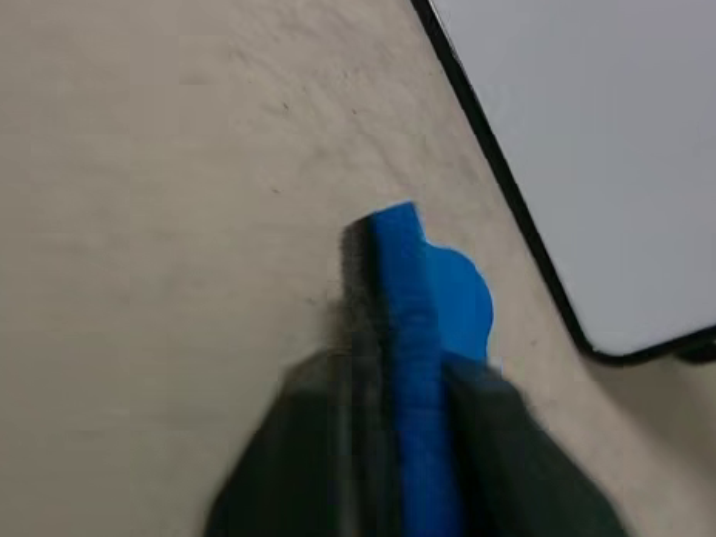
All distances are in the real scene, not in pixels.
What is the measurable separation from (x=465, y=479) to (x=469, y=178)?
0.132m

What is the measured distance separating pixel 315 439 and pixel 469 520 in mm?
22

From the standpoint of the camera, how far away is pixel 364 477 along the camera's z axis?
77mm

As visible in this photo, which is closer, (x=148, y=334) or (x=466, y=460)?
(x=466, y=460)

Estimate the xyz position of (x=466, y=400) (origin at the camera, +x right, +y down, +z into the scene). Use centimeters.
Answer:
(1.4, 1.7, 7.7)

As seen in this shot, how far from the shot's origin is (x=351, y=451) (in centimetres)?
7.7

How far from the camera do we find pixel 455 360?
0.088 metres

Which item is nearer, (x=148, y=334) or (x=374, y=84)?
(x=148, y=334)

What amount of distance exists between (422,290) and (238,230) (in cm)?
4.5

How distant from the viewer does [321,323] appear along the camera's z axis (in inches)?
4.96

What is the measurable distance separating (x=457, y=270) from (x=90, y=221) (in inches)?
2.65

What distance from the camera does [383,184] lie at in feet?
0.534

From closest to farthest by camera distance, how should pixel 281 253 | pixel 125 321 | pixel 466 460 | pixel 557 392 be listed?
pixel 466 460, pixel 125 321, pixel 281 253, pixel 557 392

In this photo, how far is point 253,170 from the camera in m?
0.135

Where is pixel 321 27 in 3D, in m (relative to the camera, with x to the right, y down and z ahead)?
(-0.010, -0.068, 0.175)

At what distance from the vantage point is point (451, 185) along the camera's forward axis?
18.4 centimetres

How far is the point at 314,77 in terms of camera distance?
0.163m

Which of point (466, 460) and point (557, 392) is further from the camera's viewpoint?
point (557, 392)

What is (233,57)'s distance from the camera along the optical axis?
0.482ft

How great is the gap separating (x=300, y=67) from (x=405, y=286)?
88 millimetres

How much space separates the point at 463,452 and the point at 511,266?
12.0cm

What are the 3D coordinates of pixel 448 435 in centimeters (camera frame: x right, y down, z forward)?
(1.2, 2.2, 7.8)

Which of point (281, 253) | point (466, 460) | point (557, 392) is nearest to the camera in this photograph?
point (466, 460)
